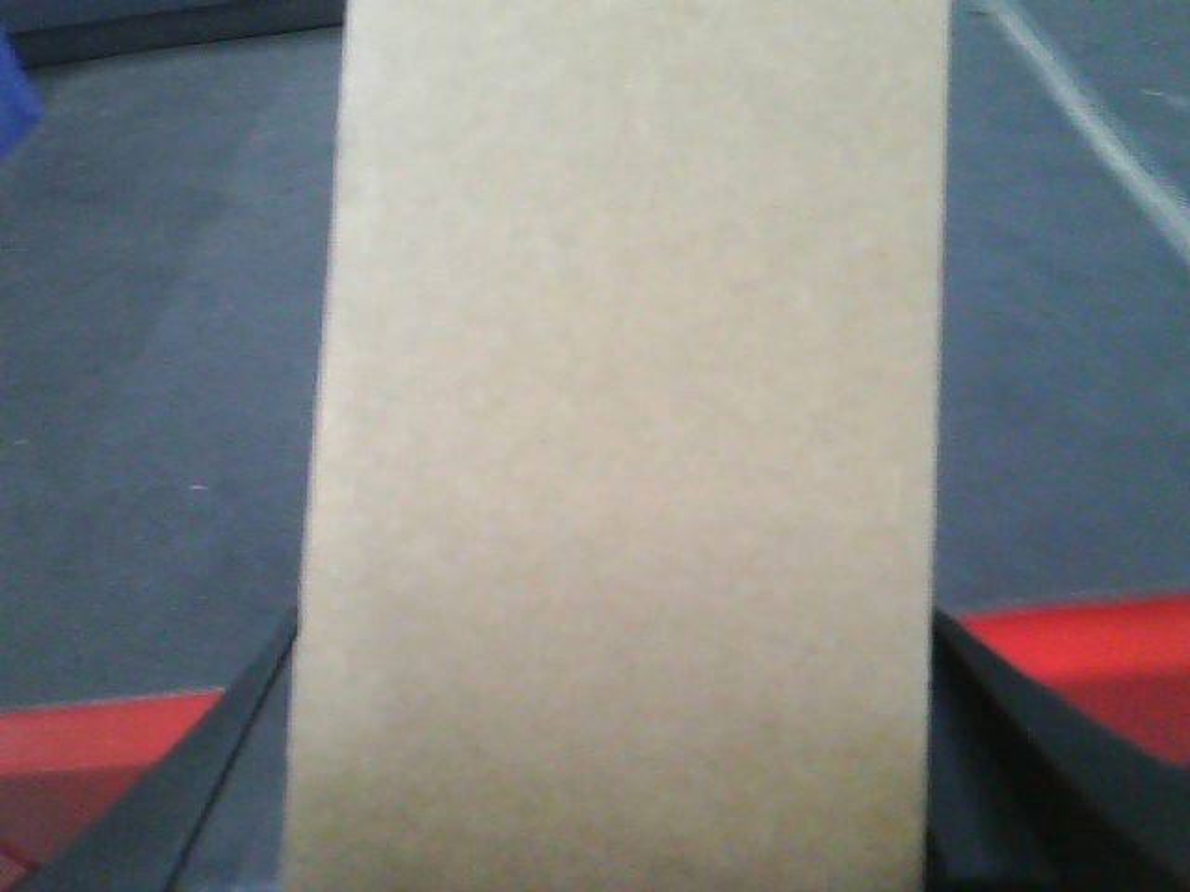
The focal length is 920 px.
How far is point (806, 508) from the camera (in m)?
0.080
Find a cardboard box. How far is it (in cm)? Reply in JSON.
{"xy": [623, 428], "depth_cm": 8.1}
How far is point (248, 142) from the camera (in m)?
0.894
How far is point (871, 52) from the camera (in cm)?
8.3
